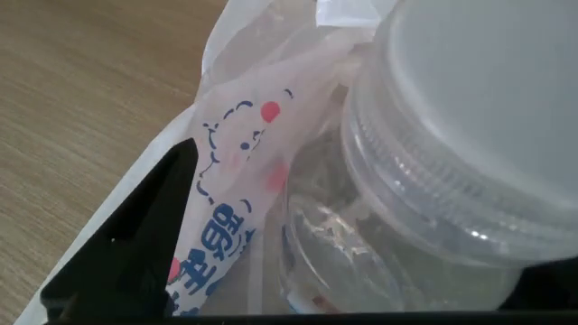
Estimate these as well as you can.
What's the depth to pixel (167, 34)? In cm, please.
31.1 cm

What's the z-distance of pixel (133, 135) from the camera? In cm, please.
25.0 cm

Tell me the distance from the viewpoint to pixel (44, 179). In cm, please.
22.5 cm

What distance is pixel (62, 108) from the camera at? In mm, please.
256 mm

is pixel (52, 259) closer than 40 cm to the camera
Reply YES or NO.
YES

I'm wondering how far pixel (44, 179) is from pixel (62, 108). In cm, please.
6.8 cm

